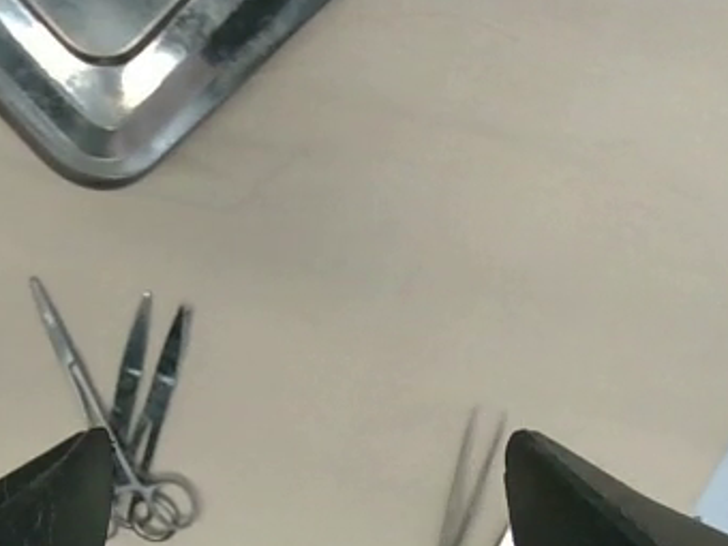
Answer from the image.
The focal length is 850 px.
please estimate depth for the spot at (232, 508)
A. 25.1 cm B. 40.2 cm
B. 40.2 cm

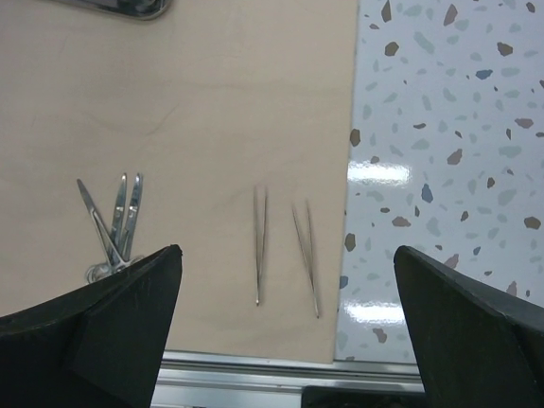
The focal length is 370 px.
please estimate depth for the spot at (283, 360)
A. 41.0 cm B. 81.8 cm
A. 41.0 cm

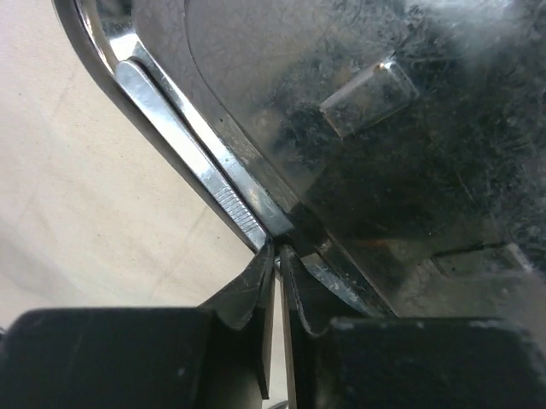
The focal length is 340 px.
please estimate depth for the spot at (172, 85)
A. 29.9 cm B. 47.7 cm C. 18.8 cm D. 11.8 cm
D. 11.8 cm

